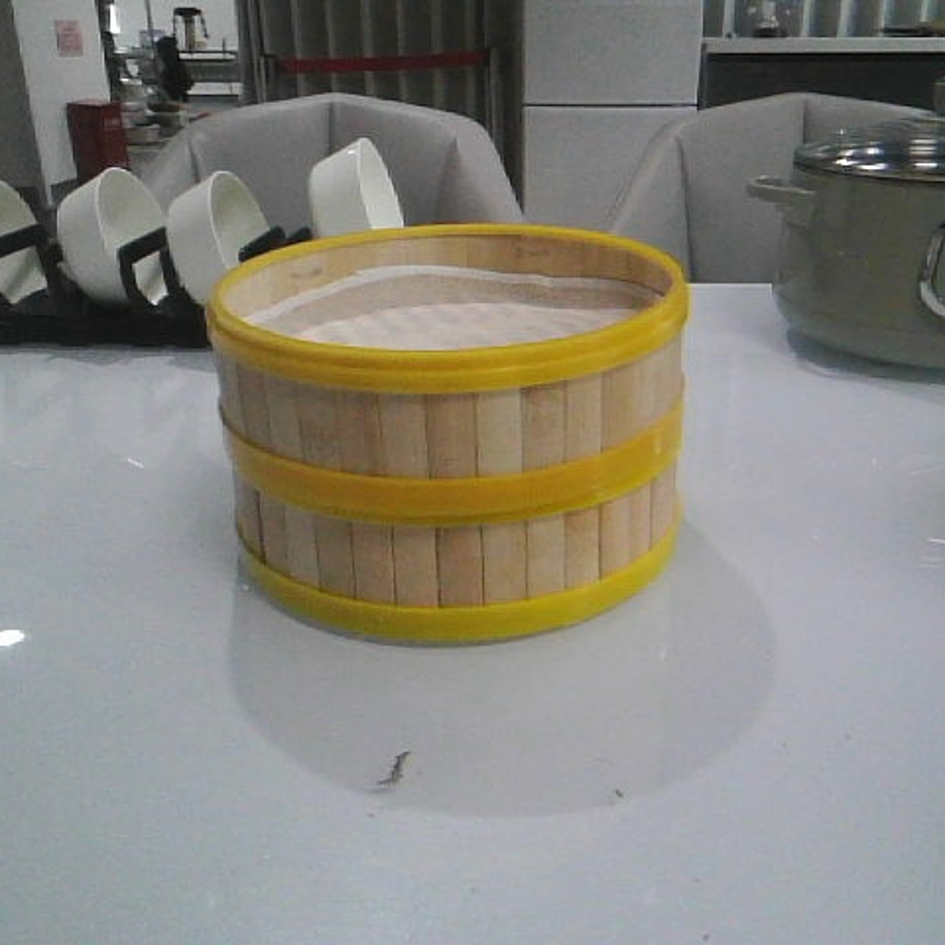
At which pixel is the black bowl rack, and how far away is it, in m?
(170, 323), 0.767 m
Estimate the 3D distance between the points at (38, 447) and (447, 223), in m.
0.559
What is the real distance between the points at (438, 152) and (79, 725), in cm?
84.3
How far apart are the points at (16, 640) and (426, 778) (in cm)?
19.9
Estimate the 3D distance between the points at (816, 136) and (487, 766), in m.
0.977
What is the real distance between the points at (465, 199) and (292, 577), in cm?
71.0
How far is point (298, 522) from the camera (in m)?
0.401
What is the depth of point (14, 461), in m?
0.581
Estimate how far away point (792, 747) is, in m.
0.349
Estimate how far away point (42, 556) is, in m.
0.476
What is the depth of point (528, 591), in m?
0.398
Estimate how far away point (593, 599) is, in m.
0.413
